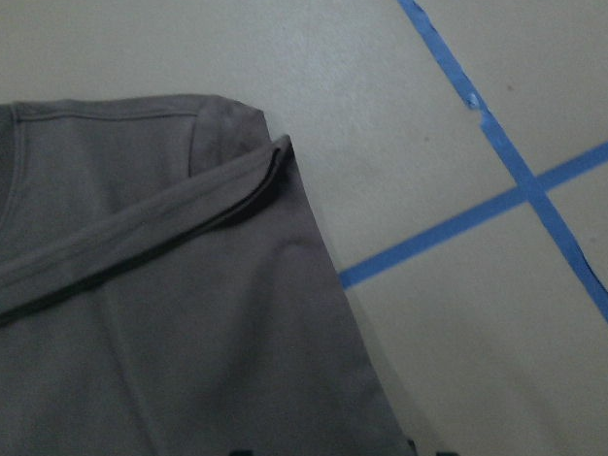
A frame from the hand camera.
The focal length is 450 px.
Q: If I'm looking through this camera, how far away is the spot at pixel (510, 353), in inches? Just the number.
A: 8.7
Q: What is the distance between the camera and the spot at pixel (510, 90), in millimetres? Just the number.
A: 254
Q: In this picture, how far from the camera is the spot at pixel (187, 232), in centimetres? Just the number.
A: 25.6
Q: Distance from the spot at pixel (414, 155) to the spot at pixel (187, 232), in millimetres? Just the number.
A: 135
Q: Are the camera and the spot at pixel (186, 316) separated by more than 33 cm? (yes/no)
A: No
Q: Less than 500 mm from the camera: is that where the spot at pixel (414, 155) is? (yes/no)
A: Yes
